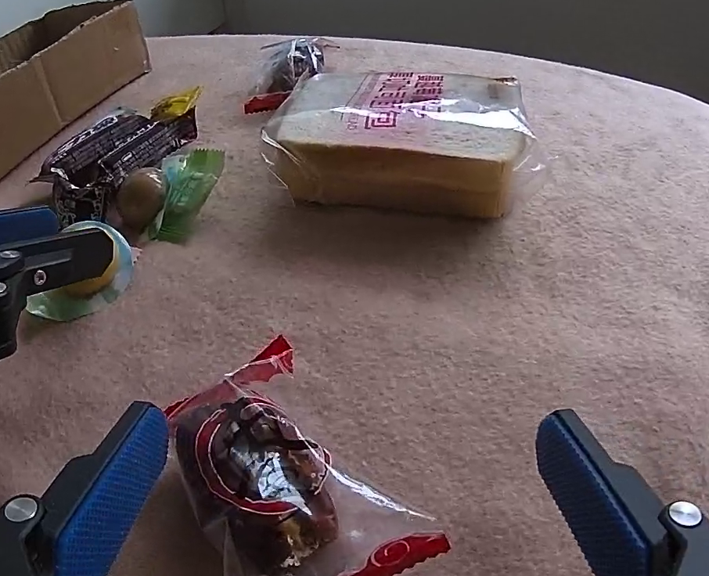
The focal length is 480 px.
depth at pixel 466,514 (centimeters): 11.8
depth order pixel 374,557 vs pixel 83,188 - farther: pixel 83,188
pixel 120,381 distance from lens (centimeters): 15.0
pixel 83,188–pixel 436,38 distance (centimeters): 67.2
pixel 535,334 camera depth (centimeters): 15.6
pixel 563,433/pixel 436,38 closer to camera: pixel 563,433
pixel 466,514–pixel 563,433 distance (centimeters): 4.1
